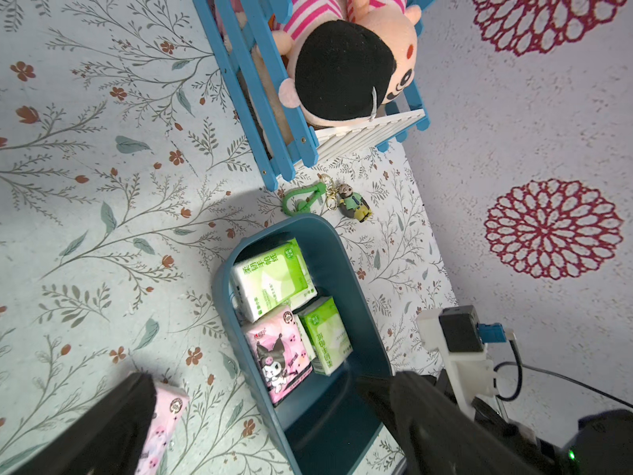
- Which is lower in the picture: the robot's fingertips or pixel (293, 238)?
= the robot's fingertips
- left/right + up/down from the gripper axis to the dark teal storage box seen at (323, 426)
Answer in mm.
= right 53, then down 248
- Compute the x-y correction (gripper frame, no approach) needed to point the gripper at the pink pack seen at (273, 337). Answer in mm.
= left 7, then down 113
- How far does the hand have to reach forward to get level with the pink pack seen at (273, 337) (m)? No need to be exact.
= 0.13
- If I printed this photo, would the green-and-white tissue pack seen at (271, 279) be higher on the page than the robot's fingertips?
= yes
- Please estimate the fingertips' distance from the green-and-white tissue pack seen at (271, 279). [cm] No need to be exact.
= 18
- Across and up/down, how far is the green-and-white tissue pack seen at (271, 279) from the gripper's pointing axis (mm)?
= left 10, then down 72
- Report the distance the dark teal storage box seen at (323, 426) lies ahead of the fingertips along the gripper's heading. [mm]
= 125
